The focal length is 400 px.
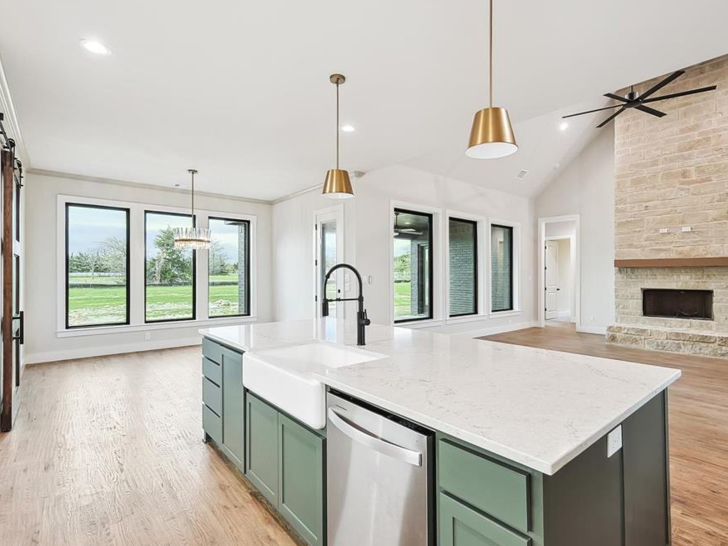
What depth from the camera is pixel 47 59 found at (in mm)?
2728

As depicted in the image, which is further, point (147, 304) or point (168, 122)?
point (147, 304)

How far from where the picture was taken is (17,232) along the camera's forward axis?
4.42m

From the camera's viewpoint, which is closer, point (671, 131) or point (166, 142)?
point (166, 142)

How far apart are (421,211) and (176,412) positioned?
4.46 metres

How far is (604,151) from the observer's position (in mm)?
7437

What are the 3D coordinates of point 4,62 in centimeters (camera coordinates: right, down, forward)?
(-238, -139, 279)

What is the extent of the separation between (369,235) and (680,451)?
13.6 feet

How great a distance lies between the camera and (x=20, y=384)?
4.57 metres

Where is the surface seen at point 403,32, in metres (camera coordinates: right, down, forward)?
(0.24, -1.41, 2.35)

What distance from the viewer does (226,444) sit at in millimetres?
2583

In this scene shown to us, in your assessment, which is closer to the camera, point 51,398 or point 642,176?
point 51,398

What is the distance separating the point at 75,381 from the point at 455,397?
508 centimetres

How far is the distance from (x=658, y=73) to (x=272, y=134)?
332 centimetres

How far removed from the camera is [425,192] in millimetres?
6523

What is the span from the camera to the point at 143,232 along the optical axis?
21.1 ft

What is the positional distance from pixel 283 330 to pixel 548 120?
5.66m

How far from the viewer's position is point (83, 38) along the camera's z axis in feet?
8.13

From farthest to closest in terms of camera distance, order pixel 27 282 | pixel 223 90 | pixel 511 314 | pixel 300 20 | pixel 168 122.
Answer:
pixel 511 314 > pixel 27 282 > pixel 168 122 > pixel 223 90 > pixel 300 20

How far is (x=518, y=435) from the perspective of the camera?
96 centimetres

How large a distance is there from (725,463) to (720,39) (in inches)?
103

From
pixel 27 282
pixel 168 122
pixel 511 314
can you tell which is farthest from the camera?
pixel 511 314

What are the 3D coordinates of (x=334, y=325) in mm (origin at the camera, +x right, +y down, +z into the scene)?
(-208, 387, 2956)
